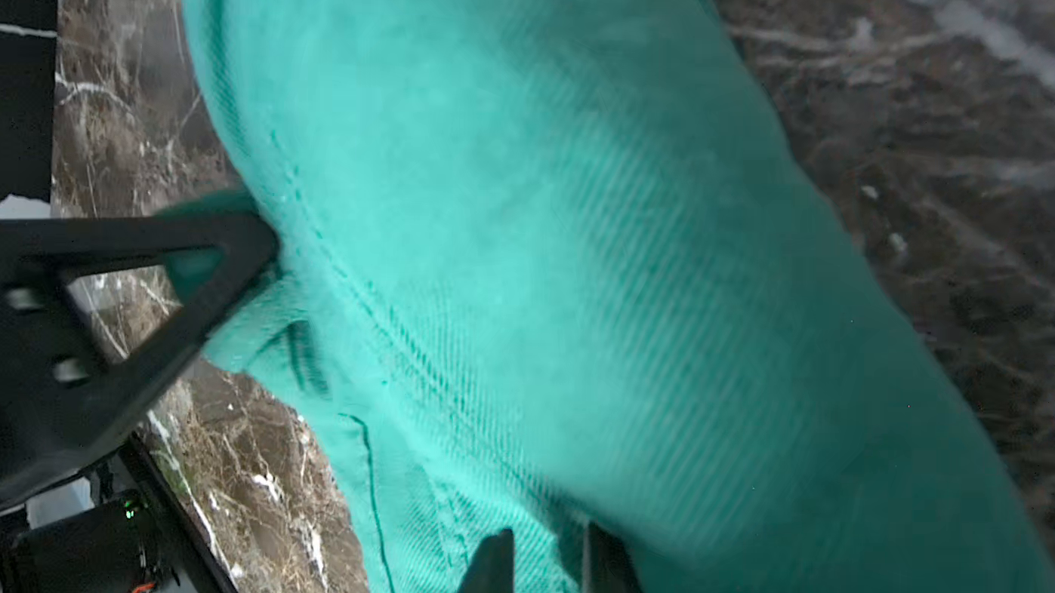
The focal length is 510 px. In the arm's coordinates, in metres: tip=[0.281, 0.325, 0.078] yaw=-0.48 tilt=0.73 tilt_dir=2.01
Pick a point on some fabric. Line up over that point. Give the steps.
Fabric: at (482, 78)
Where the gripper would land: (549, 546)
Offset right in the picture ≈ -0.001 m
Offset up in the picture ≈ 0.077 m
Picture right, in the arm's axes = (cos(yaw), sin(yaw)) = (cos(-0.48), sin(-0.48)) = (0.887, -0.462)
Picture up, in the arm's axes = (-sin(yaw), cos(yaw)) = (0.462, 0.887)
Move = offset right · picture right + offset up · picture up = -0.001 · (0.887, -0.462) + 0.077 · (0.462, 0.887) = (0.035, 0.069) m
Target = tip + move = (0.281, 0.325) + (0.035, 0.069) = (0.316, 0.394) m
Length of the move = √(0.035² + 0.069²) = 0.077 m
Lined up before the move (within 0.02 m)? 0.077 ≥ 0.02, so no
